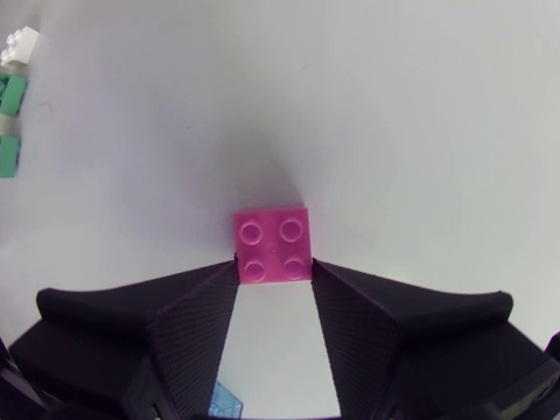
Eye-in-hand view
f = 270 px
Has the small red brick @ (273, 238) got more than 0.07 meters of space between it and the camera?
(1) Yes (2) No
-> (1)
